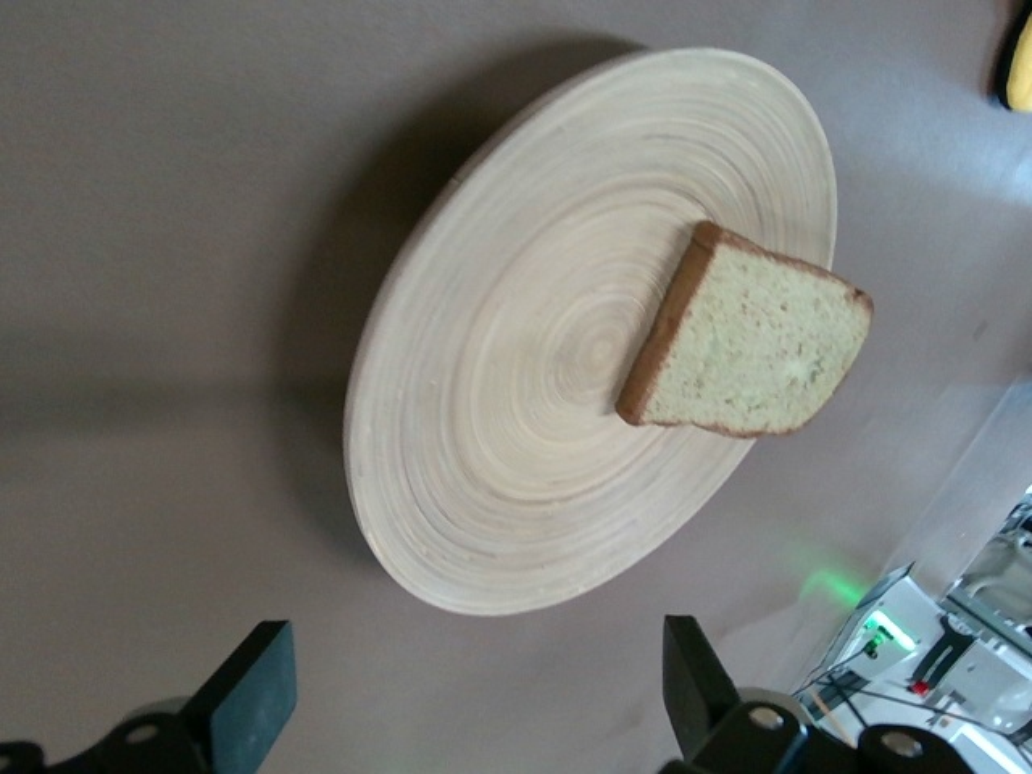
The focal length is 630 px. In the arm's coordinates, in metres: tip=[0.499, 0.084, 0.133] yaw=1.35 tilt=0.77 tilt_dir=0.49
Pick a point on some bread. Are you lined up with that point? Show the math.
Bread: at (750, 342)
Where the gripper would land if lowered straight down: (352, 436)
Error right in the image ~ 0.226 m
Error up in the image ~ -0.040 m (measured in the arm's xy plane; from this camera angle, the point appears above the landing spot)
Image right, in the arm's axes = (cos(yaw), sin(yaw)) = (cos(1.35), sin(1.35)) = (0.219, 0.976)
Image up, in the arm's axes = (-sin(yaw), cos(yaw)) = (-0.976, 0.219)
Move = error right * image right + error up * image up = 0.226 * (0.219, 0.976) + (-0.040) * (-0.976, 0.219) = (0.089, 0.212) m
New position = tip + move = (0.499, 0.084) + (0.089, 0.212) = (0.588, 0.296) m
Distance to move = sqrt(0.089**2 + 0.212**2) = 0.230 m
Lined up (within 0.02 m)? 0.230 >= 0.02, so no
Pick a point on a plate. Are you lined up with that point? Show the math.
Plate: at (532, 403)
Where the gripper would land if lowered straight down: (352, 436)
Error right in the image ~ 0.101 m
Error up in the image ~ -0.050 m (measured in the arm's xy plane; from this camera angle, the point appears above the landing spot)
Image right, in the arm's axes = (cos(yaw), sin(yaw)) = (cos(1.35), sin(1.35)) = (0.219, 0.976)
Image up, in the arm's axes = (-sin(yaw), cos(yaw)) = (-0.976, 0.219)
Move = error right * image right + error up * image up = 0.101 * (0.219, 0.976) + (-0.050) * (-0.976, 0.219) = (0.071, 0.088) m
New position = tip + move = (0.499, 0.084) + (0.071, 0.088) = (0.570, 0.172) m
Distance to move = sqrt(0.071**2 + 0.088**2) = 0.113 m
Lined up (within 0.02 m)? 0.113 >= 0.02, so no
